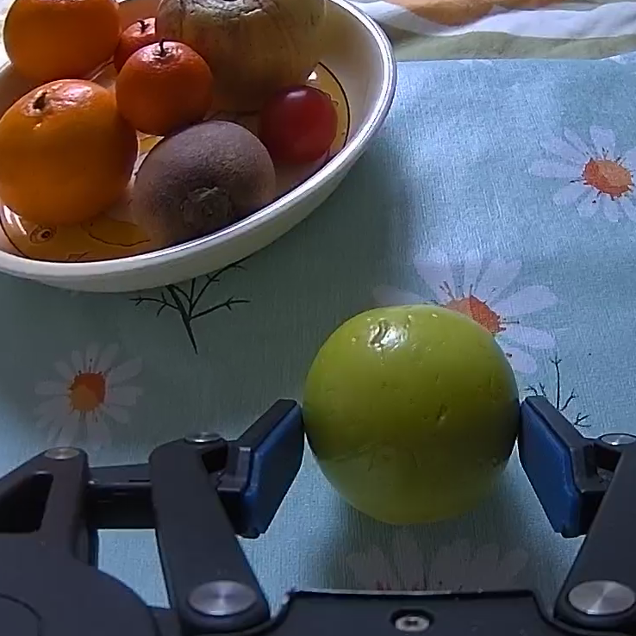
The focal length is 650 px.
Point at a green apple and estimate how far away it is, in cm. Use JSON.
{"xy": [410, 395], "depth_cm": 13.2}
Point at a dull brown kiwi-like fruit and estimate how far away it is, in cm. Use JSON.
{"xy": [204, 177], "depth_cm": 18.9}
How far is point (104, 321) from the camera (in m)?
0.21
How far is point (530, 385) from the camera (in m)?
0.20
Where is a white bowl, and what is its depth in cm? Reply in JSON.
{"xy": [358, 72], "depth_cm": 25.9}
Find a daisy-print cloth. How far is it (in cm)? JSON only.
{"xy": [553, 201], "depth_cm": 24.7}
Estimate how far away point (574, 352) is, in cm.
20.4
